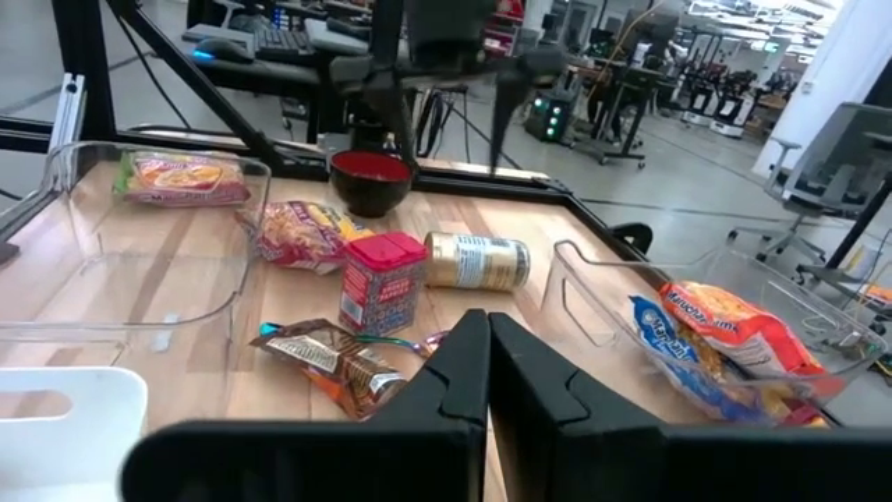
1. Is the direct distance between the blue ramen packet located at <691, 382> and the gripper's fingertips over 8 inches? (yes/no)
yes
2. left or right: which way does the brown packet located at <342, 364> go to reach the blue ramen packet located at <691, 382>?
right
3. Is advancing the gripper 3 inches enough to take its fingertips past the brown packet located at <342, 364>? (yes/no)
no
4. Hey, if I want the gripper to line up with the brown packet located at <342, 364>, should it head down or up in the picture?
down
